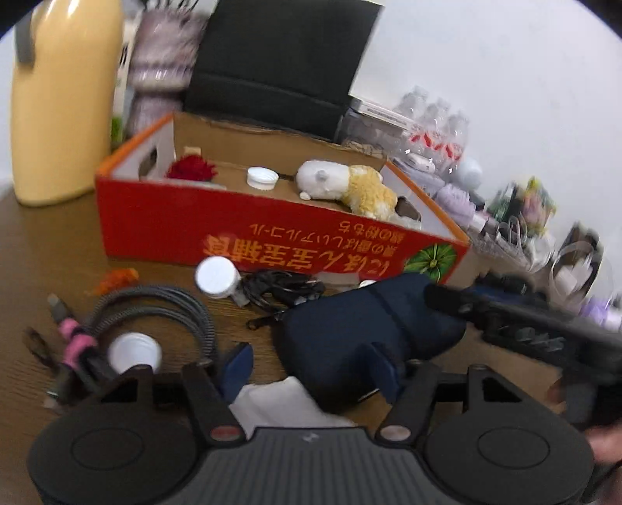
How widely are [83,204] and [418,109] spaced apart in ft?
1.93

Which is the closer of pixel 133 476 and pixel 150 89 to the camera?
pixel 133 476

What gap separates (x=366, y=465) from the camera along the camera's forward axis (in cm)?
4.9

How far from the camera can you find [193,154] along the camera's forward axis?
11.14 inches

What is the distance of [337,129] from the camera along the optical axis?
42.7 cm

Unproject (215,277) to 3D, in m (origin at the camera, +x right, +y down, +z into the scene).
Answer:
(-0.066, -0.002, 0.190)

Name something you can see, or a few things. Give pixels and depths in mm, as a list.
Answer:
- white cap [262, 178]: 335 mm
- white-and-yellow plush toy [350, 187]: 351 mm
- red tuft [193, 169]: 279 mm

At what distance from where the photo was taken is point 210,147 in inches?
13.47

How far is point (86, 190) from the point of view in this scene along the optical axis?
0.769 ft

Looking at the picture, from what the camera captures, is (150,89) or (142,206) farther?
(150,89)

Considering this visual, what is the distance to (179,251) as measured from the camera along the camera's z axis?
196 mm

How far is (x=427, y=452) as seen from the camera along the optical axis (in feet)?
0.17

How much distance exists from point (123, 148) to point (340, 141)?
0.35m

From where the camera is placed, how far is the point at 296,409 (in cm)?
14.4

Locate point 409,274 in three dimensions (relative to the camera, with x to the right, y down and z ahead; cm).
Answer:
(7.8, -0.5, 22.4)

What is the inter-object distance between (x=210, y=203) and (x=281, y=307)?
3.40 inches

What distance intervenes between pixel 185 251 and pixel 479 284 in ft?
1.14

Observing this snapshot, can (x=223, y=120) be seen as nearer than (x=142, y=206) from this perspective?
No
